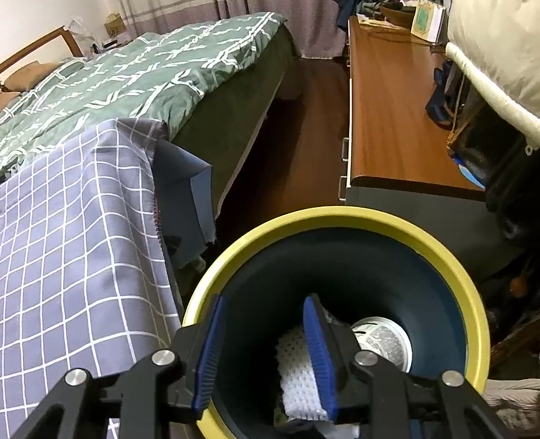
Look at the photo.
> How far into the scene is the spot at [201, 65], counting from the camera? Tell me briefly.
0.95 meters, roughly.
> Tell me whether the spot at [268, 325] is closer to the camera than the spot at [130, 21].
yes
> Could you estimate how far the spot at [73, 43] is from the camera? Tell me briefly.
Depth: 2.06 meters.
> Given the spot at [263, 114] and the spot at [121, 190], return the one farther from the camera. Answer in a sentence.
I'd go with the spot at [263, 114].
> Can you tell how far the spot at [230, 35] is from the camera? Answer in a sentence.
That's 1.27 meters.
> How far is the spot at [73, 43] to the spot at [230, 35]? Tell me briefly.
Straight line: 2.14 meters.
> Find the distance between the spot at [268, 325] and the spot at [130, 21]. Tell me briefly.
Straight line: 3.45 meters.
